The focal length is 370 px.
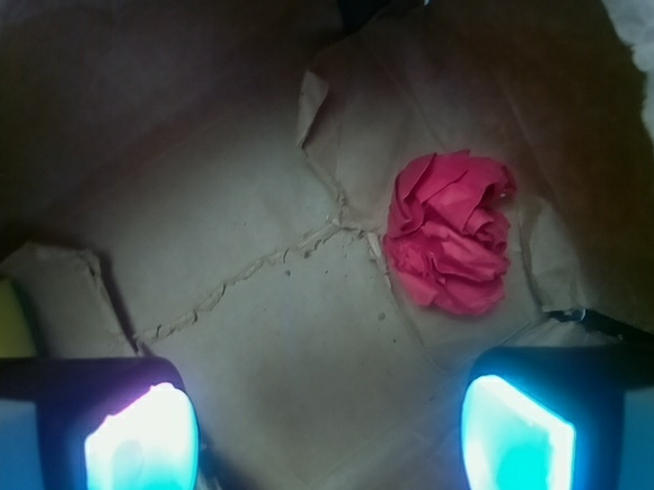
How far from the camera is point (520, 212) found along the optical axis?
6.42 inches

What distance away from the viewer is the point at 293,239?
6.51 inches

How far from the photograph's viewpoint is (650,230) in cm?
11.1

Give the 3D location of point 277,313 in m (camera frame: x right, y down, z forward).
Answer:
(-0.021, 0.030, 0.162)

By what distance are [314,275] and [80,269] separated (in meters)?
0.102

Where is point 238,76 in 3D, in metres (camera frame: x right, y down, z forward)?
(-0.039, -0.075, 0.164)

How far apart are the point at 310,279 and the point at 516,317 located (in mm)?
93

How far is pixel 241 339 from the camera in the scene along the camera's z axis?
15.9 cm

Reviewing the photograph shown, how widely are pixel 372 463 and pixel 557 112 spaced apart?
0.509 feet

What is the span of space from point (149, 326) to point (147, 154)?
75 mm

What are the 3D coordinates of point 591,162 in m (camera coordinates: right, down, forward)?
(0.088, -0.027, 0.121)

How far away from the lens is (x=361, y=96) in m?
0.166

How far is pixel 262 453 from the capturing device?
0.153 meters

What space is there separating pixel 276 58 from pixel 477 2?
8.6cm

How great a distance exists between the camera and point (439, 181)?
13.0 cm

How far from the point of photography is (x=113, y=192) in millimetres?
158

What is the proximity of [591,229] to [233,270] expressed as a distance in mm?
143

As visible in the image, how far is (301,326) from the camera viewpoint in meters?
0.163
